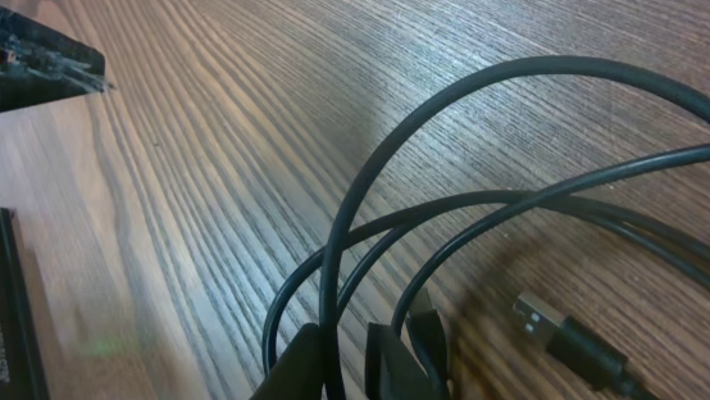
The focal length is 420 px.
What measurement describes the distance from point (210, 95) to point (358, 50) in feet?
0.311

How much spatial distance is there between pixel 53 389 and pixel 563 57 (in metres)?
0.312

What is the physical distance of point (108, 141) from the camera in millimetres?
277

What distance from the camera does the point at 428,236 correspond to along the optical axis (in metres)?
0.147

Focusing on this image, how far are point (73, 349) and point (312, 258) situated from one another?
18.0 centimetres

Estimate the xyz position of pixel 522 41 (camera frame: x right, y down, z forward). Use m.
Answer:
(0.059, -0.056, 0.146)

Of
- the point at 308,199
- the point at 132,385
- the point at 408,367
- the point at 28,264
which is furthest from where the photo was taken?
the point at 28,264

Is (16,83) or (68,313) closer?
(16,83)

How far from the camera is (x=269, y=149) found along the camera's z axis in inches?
7.74

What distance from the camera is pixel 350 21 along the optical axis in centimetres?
18.9

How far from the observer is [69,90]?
0.133 meters

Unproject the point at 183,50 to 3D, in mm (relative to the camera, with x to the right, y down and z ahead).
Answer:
(-107, -93, 255)

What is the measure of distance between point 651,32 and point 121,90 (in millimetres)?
300

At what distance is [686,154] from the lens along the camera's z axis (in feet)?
0.342

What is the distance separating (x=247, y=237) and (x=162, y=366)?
7.8cm

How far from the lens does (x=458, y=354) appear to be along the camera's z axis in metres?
0.133

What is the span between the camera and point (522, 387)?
4.82 inches

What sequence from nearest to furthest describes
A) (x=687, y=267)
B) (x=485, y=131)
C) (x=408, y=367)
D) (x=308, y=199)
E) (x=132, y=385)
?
(x=408, y=367) < (x=687, y=267) < (x=485, y=131) < (x=308, y=199) < (x=132, y=385)

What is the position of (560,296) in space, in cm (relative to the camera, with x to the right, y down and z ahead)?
(6.0, 2.8, 12.3)

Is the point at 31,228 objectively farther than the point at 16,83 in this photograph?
Yes

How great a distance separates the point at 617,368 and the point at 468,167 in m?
0.072

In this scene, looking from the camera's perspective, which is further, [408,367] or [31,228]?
[31,228]

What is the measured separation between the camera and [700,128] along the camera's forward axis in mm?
114
